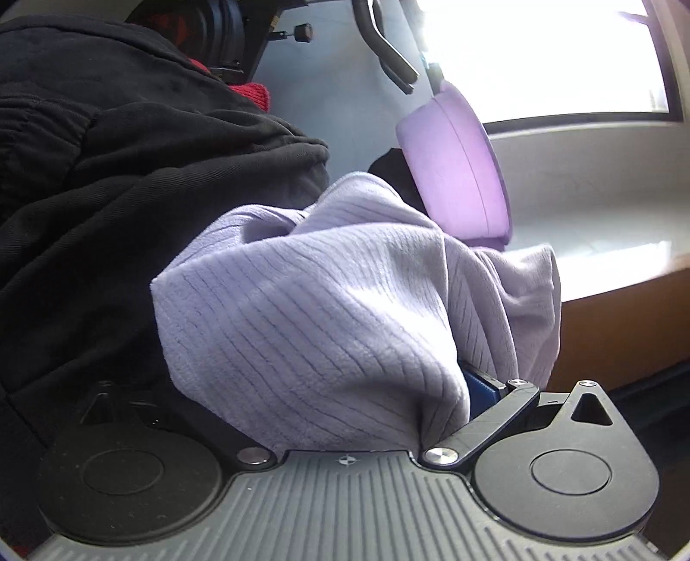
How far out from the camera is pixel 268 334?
7.4 cm

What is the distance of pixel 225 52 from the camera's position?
1.810 feet

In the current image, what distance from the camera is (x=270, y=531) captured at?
4.2 cm

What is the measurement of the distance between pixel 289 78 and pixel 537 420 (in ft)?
3.536

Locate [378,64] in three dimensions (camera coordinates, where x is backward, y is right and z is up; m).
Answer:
(-0.820, 0.093, 0.687)

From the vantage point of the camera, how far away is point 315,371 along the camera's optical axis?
71 millimetres

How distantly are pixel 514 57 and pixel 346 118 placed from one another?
0.671m

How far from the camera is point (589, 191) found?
798mm

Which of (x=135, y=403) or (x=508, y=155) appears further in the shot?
(x=508, y=155)

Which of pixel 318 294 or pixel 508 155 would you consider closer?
pixel 318 294

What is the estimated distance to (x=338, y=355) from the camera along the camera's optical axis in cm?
7.1

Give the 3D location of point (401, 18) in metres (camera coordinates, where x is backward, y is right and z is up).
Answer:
(-0.735, 0.163, 0.838)

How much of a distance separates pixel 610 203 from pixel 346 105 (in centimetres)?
91.0

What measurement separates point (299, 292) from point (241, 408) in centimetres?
3.2

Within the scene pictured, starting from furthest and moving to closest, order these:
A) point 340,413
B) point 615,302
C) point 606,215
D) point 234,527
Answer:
1. point 606,215
2. point 615,302
3. point 340,413
4. point 234,527

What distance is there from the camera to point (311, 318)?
7.4cm

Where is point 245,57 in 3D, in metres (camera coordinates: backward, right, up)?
(-0.592, -0.243, 0.543)

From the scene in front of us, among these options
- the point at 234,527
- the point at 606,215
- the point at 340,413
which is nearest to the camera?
the point at 234,527

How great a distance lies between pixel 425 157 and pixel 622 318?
1.717ft

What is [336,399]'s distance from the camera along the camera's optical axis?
7.2cm

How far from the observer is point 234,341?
74mm

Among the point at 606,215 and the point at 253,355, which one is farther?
the point at 606,215

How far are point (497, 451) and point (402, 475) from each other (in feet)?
0.073
